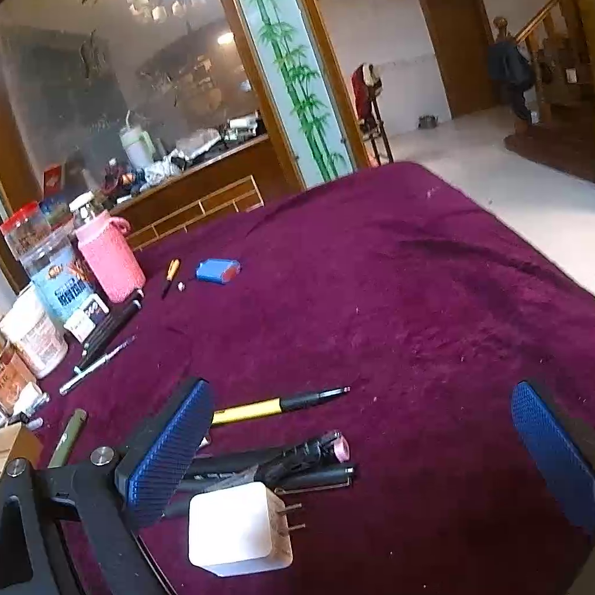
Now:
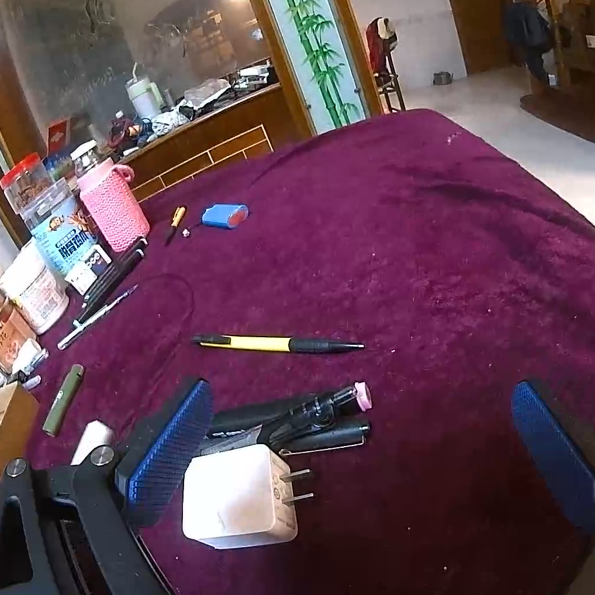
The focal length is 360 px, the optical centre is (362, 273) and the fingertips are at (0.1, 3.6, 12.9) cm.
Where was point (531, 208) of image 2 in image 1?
[505, 259]
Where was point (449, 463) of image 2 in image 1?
[429, 495]
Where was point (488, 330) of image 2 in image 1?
[462, 376]
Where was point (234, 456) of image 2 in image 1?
[234, 492]
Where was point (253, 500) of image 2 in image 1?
[251, 529]
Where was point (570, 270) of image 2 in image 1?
[539, 317]
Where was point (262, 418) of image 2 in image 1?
[257, 461]
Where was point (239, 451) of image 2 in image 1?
[238, 488]
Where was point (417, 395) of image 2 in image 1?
[398, 437]
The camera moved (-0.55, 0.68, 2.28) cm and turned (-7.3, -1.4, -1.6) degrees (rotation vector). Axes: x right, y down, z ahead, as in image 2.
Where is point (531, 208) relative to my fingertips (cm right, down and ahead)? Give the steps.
In image 1: (505, 259)
Lens distortion: too large to triangulate
Depth ≈ 25.4 cm
Right of the camera ≈ 13.1 cm
Down from the camera ≈ -5.1 cm
From the fingertips = (right, down, depth) − fingertips = (13.1, -5.1, 25.4) − (0.1, 3.6, 12.9) = (13.0, -8.7, 12.5) cm
Between the fingers? no
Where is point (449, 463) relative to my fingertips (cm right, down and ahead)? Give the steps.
In image 1: (429, 495)
Lens distortion: too large to triangulate
Depth ≈ 14.1 cm
Right of the camera ≈ 3.9 cm
Down from the camera ≈ 8.5 cm
From the fingertips = (right, down, depth) − fingertips = (3.9, 8.5, 14.1) − (0.1, 3.6, 12.9) = (3.8, 4.9, 1.2) cm
Between the fingers? no
